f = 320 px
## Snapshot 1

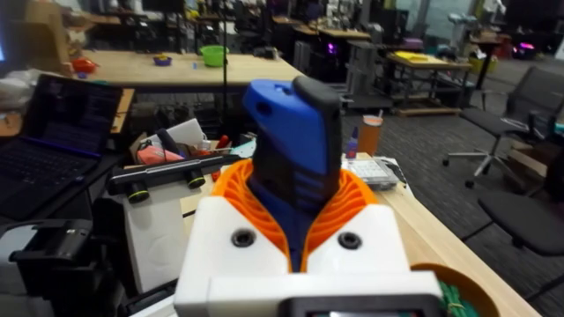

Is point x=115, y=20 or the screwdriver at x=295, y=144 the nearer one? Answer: screwdriver at x=295, y=144
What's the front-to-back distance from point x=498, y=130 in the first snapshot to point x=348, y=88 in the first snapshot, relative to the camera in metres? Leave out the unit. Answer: 1.92
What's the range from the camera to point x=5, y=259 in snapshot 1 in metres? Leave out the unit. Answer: 0.35
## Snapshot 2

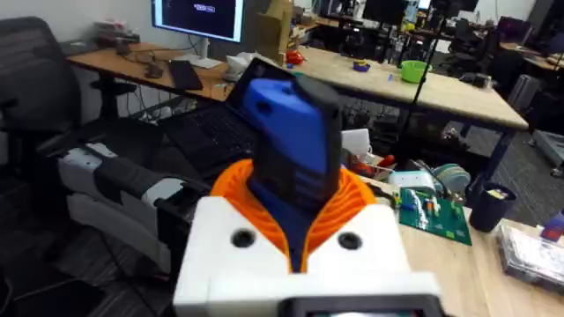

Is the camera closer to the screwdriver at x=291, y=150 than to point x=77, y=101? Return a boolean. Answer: True
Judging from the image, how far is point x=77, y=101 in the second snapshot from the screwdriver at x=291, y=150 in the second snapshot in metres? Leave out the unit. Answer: 2.07
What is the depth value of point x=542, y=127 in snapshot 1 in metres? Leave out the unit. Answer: 2.52
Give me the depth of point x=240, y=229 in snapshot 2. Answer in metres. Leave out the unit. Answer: 0.14
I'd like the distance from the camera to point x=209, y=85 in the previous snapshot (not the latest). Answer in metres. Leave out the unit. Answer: 2.22
